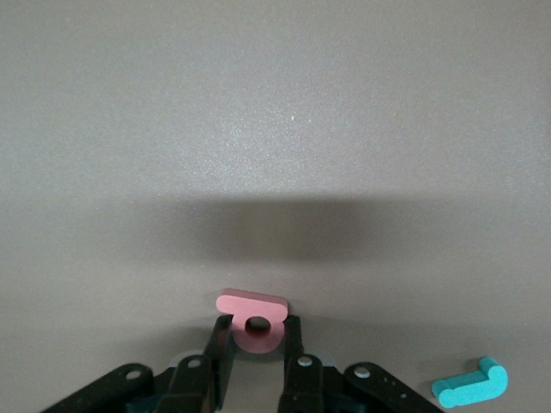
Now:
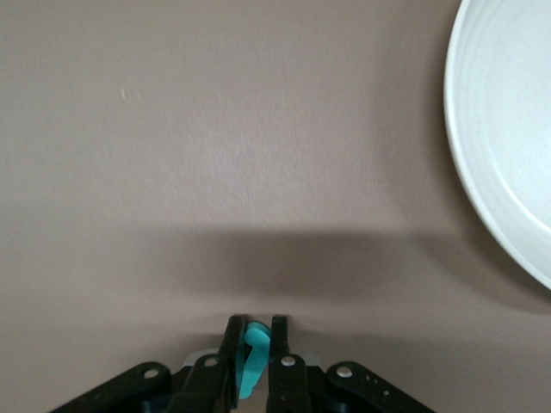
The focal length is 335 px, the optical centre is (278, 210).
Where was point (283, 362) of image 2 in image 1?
on the gripper
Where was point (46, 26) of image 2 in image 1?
[201, 47]
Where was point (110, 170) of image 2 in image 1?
[282, 199]
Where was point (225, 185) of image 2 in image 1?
[406, 206]
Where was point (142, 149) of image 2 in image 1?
[315, 174]
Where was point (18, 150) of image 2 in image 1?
[182, 184]
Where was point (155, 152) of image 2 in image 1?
[329, 176]
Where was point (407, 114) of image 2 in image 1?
out of view
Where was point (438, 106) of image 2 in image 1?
out of view
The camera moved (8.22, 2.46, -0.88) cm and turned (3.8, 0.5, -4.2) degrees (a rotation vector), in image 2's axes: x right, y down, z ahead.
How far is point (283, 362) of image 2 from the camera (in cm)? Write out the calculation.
Match in image 1: it moves with the camera, so can't triangulate
Depth by eye ≈ 11.6 cm
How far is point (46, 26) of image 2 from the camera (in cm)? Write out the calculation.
Match in image 1: (201, 47)
Lens distortion: small
Without the rotation = (201, 47) rotated by (-3.8, -0.5, 4.2) degrees = (211, 68)
Shift in x = 211 − 46 = 165 px
Pixels from centre = 211 − 278 = -67 px
Depth = (focal length × move right − pixels from centre × move ahead) / shift = (335 × 8.22 − (-67) × (-0.88)) / 165 = (2753.7 − 58.96) / 165 = 2694.74 / 165 = 16.3 cm
